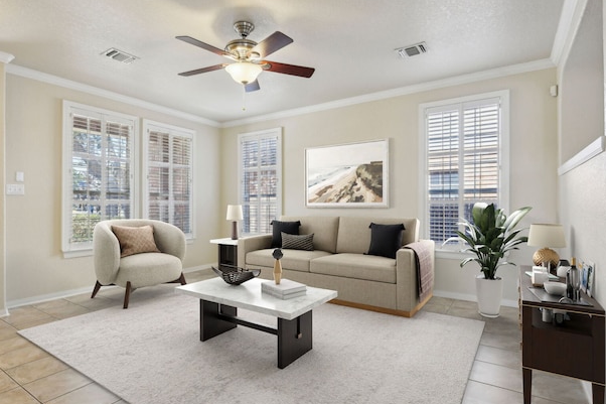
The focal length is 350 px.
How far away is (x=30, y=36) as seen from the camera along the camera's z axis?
3.12m

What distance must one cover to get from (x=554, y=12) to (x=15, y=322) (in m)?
5.45

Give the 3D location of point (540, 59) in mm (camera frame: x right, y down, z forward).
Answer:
(2492, -1491, 3692)

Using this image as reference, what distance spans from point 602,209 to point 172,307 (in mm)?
3706

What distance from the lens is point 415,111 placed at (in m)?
4.49

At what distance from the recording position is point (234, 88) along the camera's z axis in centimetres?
453

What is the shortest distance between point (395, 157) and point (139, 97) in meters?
3.69

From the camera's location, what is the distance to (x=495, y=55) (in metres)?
3.58

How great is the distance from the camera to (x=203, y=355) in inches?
101

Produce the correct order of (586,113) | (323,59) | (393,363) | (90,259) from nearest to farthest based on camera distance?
(393,363) → (586,113) → (323,59) → (90,259)

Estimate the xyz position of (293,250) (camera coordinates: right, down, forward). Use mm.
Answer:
(-129, 650, 4632)

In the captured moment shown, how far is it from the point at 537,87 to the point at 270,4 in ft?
9.89

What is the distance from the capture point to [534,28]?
3.02m

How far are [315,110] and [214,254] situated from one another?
313 centimetres

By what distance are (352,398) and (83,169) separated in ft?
14.0

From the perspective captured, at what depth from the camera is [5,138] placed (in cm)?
374

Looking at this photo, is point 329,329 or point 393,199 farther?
point 393,199

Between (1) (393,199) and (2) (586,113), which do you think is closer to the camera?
(2) (586,113)

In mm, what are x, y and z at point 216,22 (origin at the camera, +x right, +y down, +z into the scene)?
(-711, -1477, 2861)

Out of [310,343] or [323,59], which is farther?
[323,59]

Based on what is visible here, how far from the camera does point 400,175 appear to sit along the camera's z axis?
459 cm

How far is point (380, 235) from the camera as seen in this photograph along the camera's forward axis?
4.11 m

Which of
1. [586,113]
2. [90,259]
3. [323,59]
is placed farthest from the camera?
[90,259]
